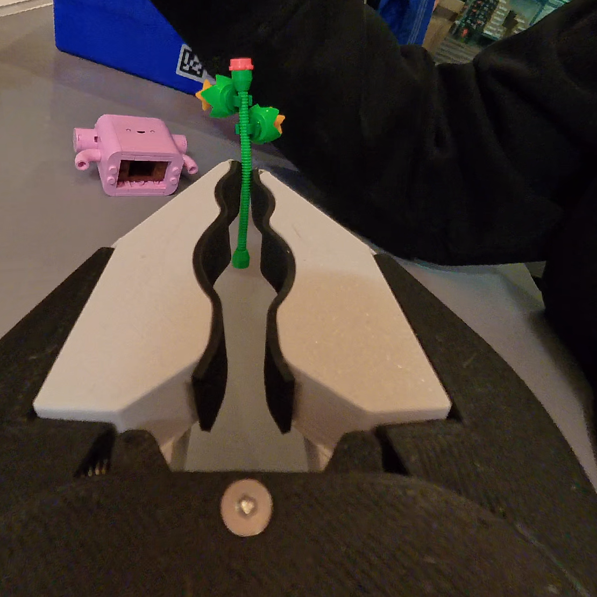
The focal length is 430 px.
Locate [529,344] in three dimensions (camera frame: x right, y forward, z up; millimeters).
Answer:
(155, 332, -25)

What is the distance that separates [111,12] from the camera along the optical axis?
12.53 inches

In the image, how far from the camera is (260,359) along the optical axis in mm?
230

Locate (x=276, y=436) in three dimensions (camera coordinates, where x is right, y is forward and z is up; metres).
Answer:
(-0.013, 0.209, -0.057)

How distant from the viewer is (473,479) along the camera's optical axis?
65 millimetres

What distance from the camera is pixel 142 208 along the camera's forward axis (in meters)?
0.26

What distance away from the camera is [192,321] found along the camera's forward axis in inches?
3.12

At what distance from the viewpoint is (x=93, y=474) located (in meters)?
0.06

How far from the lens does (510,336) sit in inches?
12.94

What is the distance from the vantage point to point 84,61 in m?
0.35

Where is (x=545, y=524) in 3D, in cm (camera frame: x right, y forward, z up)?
(2.9, 6.2, -2.6)

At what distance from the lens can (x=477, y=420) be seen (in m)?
0.07
